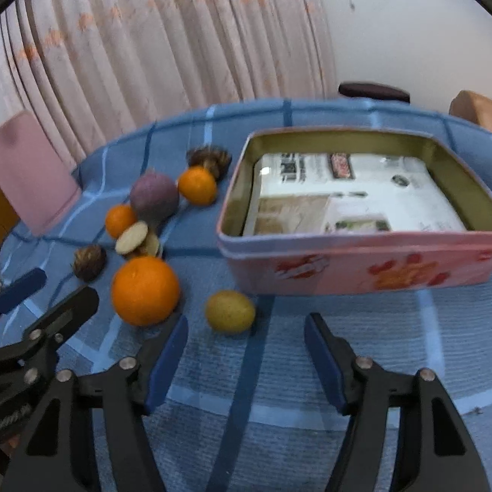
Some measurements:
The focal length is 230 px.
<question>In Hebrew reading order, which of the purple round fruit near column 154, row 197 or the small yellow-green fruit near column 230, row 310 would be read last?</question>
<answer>the purple round fruit</answer>
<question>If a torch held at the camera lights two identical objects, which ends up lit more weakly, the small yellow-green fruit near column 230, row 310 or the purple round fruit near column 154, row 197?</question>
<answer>the purple round fruit</answer>
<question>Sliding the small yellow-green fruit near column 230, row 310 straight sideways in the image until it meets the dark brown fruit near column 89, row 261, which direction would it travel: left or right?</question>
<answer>left</answer>
